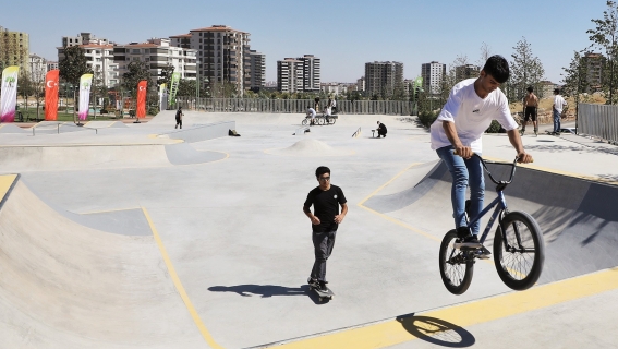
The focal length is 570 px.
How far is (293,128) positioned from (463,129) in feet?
138

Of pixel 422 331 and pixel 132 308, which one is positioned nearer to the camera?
pixel 422 331

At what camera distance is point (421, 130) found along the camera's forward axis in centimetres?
4404

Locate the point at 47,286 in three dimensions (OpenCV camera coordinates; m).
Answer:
(-3.44, 1.47, 7.55)

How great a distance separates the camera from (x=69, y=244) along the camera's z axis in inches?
386

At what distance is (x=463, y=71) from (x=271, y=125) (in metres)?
17.8

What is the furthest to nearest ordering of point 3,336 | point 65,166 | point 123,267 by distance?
point 65,166 > point 123,267 > point 3,336

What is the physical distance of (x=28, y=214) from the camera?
9.80 meters

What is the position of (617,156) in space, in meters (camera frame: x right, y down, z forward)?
(9.19, -0.54, 16.83)

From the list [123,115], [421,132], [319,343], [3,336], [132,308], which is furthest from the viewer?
[123,115]

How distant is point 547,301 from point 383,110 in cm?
6035

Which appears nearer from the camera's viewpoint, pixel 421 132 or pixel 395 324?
pixel 395 324

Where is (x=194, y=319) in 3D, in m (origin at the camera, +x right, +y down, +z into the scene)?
(-1.49, 1.88, 7.46)

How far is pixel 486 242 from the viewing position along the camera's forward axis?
1099 cm

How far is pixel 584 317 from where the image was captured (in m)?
4.35

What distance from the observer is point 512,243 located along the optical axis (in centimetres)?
470

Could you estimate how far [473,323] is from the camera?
4420 mm

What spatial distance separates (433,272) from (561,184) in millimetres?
3871

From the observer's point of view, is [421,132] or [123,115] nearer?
[421,132]

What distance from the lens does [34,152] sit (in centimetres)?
2021

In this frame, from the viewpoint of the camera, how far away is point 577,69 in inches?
1344

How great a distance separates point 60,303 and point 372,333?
4.61 m

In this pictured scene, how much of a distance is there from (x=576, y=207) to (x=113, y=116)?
7568cm
